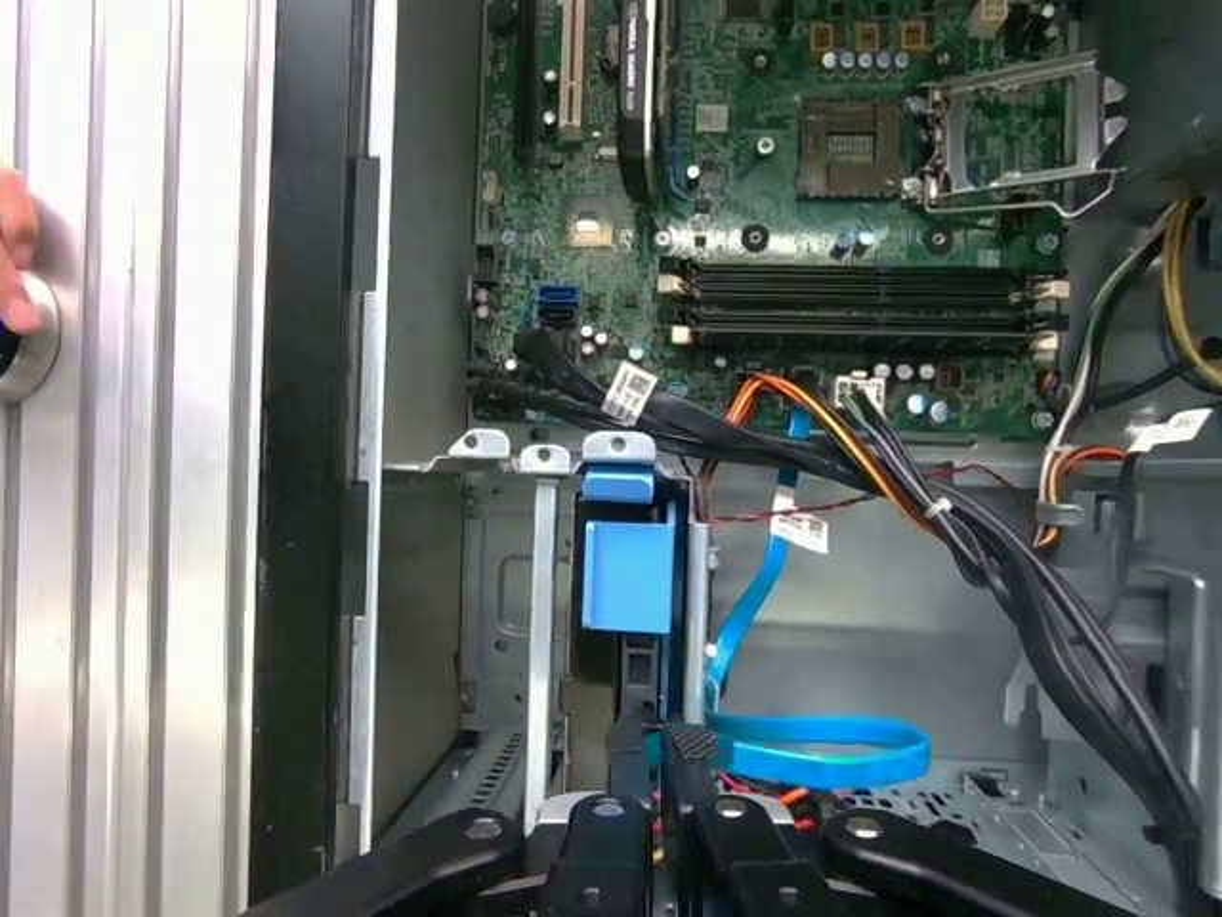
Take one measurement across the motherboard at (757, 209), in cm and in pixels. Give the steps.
Real size ~ 24.2 cm
Endpoints: (478, 199), (1062, 221)
Size in pixels = sqrt((1062 - 478)**2 + (221 - 199)**2) = 584 px
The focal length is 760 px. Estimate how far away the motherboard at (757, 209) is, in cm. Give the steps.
Depth = focal length * real size / size in pixels = 760 * 24.2 / 584 = 31.5 cm
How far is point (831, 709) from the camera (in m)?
0.331
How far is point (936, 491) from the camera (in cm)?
25.9
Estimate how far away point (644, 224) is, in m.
0.322
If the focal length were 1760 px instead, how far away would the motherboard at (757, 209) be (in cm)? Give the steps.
Depth = focal length * real size / size in pixels = 1760 * 24.2 / 584 = 72.9 cm
